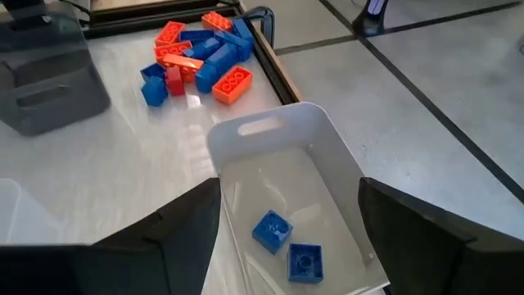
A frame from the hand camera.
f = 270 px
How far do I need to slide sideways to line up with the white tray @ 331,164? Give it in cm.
Right 6.9 centimetres.
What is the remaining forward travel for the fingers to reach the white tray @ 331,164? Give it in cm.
18.4 centimetres.
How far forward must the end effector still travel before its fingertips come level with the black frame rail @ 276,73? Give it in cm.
36.6 centimetres.
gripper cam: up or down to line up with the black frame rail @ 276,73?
Up.
